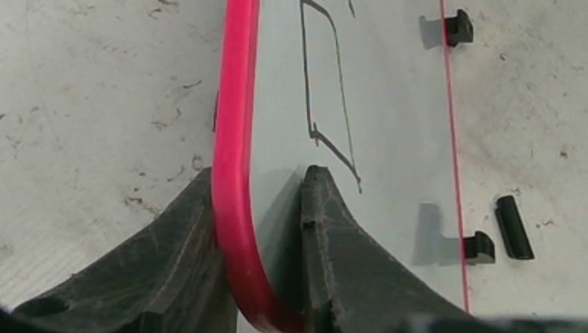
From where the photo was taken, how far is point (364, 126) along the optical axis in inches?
7.86

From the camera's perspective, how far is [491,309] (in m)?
0.409

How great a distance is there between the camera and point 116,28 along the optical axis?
0.392m

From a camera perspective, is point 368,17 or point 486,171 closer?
point 368,17

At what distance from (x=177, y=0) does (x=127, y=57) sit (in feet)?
0.174

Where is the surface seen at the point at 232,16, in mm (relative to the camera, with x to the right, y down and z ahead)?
(-12, -29, 126)

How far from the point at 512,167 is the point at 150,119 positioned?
0.800 feet

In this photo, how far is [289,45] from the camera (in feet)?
0.480

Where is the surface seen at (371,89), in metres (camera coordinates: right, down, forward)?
(0.025, -0.025, 0.214)

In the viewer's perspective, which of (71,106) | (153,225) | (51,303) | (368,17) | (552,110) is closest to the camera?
(51,303)

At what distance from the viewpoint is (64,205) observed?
34.8 cm

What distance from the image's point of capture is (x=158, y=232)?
103 mm

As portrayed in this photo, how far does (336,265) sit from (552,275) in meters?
0.383

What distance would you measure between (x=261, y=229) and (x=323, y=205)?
0.012 meters

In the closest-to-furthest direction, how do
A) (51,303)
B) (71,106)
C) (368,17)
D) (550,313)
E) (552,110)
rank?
1. (51,303)
2. (368,17)
3. (71,106)
4. (550,313)
5. (552,110)

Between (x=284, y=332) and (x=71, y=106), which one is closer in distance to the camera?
(x=284, y=332)

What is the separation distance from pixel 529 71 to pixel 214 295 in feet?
1.449

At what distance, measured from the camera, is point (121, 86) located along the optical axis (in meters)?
0.380

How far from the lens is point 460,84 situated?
46.3 centimetres

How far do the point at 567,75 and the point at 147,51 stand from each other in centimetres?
31.5

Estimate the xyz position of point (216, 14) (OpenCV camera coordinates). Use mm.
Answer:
(-50, -98, 417)

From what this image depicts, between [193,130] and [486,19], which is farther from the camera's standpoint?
[486,19]

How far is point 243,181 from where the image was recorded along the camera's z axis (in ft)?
0.377
